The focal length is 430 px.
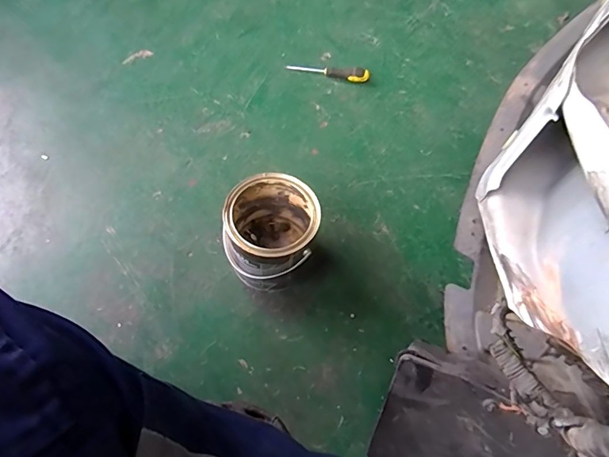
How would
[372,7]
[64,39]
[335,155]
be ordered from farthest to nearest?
1. [372,7]
2. [64,39]
3. [335,155]

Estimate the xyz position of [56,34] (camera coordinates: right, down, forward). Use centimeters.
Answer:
(-65.0, -50.9, 109.8)

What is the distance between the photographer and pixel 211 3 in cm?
121.4

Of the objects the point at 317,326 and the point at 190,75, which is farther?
the point at 190,75

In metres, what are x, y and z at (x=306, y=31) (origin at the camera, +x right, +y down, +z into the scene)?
(0.003, -0.534, 1.171)

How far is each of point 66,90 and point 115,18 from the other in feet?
0.954

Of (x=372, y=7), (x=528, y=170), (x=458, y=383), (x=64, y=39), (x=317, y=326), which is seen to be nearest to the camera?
(x=528, y=170)

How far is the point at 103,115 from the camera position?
97.5cm

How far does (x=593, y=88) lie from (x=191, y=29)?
1.066 meters

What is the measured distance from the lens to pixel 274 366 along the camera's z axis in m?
0.743

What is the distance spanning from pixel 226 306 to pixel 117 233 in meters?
0.269

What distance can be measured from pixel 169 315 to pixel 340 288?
322 millimetres

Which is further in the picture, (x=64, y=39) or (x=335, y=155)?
(x=64, y=39)

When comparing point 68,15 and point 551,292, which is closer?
point 551,292

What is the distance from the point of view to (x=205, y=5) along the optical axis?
1.211 metres

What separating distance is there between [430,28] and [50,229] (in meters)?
1.089

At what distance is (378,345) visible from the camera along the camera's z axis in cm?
77.9

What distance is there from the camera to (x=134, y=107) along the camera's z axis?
997 mm

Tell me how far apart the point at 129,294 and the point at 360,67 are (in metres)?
0.781

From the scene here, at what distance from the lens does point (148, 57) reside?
3.576 ft

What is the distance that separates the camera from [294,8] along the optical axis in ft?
3.992

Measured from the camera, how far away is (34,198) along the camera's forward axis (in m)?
0.863

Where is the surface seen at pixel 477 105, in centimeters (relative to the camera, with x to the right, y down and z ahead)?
(42.0, -30.0, 107.9)
